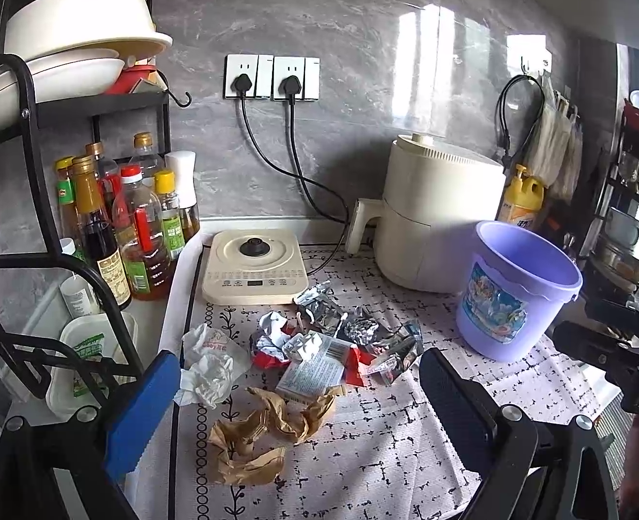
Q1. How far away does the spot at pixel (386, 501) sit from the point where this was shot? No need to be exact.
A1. around 22 centimetres

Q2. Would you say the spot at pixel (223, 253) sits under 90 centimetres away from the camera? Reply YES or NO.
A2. YES

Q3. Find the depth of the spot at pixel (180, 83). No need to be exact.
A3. around 45 centimetres

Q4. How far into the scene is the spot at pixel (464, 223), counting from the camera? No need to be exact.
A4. around 45 centimetres

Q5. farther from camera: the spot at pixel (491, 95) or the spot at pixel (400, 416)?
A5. the spot at pixel (491, 95)

